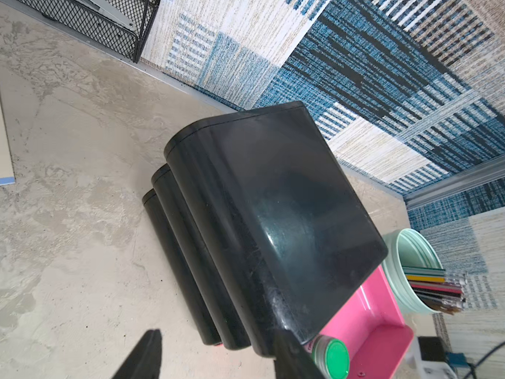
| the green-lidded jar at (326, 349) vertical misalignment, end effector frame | down: 4.8 inches |
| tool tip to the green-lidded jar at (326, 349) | 6.8 inches |
